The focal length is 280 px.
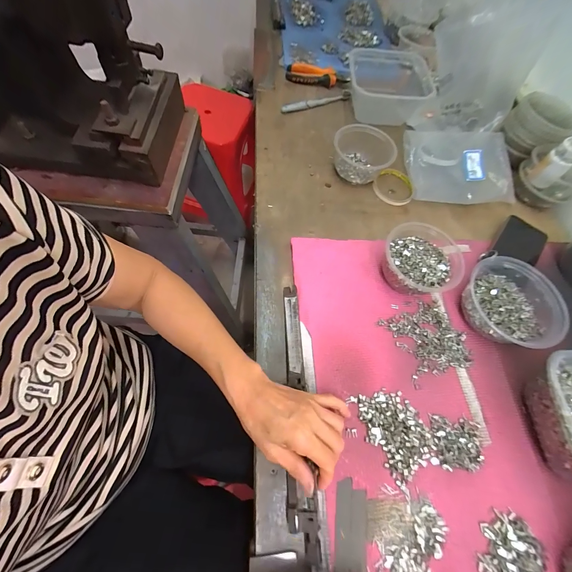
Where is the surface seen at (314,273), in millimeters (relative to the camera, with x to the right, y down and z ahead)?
(45, -20, 437)

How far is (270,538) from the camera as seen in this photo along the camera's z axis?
0.304m

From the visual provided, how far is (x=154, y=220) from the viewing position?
0.552 m

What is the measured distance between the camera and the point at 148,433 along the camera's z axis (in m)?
0.423

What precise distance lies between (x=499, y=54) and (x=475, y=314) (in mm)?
575

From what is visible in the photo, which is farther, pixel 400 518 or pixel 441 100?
pixel 441 100

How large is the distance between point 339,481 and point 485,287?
344 mm

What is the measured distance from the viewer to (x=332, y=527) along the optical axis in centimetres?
30.7

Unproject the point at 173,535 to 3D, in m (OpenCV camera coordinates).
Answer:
(-0.177, 0.394, 0.442)

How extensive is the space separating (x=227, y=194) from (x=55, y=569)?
2.791 ft

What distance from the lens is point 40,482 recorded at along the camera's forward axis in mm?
236

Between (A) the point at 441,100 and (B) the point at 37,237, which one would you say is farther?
(A) the point at 441,100

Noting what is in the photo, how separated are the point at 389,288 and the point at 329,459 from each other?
0.867 feet

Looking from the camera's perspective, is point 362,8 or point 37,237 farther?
point 362,8

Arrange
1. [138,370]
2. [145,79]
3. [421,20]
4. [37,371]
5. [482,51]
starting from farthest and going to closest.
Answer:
1. [421,20]
2. [482,51]
3. [145,79]
4. [138,370]
5. [37,371]

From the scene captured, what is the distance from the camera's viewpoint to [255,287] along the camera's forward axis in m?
0.436

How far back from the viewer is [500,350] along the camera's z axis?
41.6 centimetres

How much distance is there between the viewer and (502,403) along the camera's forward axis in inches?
15.16

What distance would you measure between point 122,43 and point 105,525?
2.381 feet

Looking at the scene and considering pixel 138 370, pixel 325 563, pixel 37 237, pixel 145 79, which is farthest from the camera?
pixel 145 79

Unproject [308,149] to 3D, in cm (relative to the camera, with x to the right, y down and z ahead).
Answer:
(4.6, -27.6, 56.6)

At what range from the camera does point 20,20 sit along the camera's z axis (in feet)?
1.114

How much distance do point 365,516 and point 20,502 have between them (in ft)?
1.067
